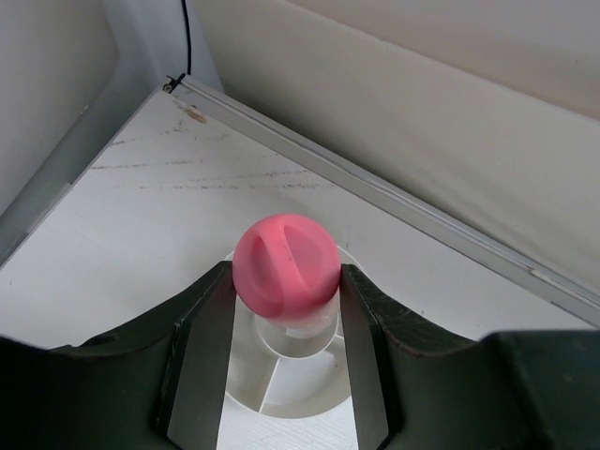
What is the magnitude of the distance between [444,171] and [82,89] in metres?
0.455

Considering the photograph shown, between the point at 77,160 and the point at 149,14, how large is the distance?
23.0cm

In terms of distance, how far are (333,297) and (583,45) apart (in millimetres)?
261

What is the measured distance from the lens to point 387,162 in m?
0.465

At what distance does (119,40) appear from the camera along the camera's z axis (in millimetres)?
483

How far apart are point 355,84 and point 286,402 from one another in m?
0.325

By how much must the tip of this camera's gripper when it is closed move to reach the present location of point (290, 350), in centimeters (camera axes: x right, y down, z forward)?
(-0.3, 7.0, 11.6)

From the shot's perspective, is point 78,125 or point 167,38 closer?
point 78,125

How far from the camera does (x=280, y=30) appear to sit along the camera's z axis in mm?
379

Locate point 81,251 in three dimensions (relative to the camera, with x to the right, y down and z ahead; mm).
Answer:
(-228, 22, 375)

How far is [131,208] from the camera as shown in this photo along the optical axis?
39.8 centimetres

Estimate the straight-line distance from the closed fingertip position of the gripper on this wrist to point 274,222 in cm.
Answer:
2.5

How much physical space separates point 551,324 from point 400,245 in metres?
0.207

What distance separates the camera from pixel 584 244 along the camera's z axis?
0.395m

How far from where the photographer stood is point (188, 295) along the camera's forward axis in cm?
10.6

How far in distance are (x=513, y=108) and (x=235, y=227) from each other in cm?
28.9

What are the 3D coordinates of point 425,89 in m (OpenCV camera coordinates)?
(0.113, -0.130, 0.336)

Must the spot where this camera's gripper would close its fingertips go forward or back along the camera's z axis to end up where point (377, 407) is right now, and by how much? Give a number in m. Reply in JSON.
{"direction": "back", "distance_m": 0.070}

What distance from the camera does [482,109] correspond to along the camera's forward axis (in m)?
0.319

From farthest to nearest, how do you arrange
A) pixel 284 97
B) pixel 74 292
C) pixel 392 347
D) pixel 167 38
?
pixel 167 38 → pixel 284 97 → pixel 74 292 → pixel 392 347

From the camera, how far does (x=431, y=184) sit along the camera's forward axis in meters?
0.452

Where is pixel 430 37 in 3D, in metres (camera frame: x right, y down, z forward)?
(0.106, -0.160, 0.302)

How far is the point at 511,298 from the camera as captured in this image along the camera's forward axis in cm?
44.0

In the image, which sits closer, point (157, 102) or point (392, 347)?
point (392, 347)

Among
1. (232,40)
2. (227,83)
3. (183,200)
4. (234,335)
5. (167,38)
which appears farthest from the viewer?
(167,38)

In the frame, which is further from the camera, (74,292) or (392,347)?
(74,292)

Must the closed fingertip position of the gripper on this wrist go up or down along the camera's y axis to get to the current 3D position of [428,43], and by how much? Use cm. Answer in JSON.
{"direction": "up", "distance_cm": 17.3}
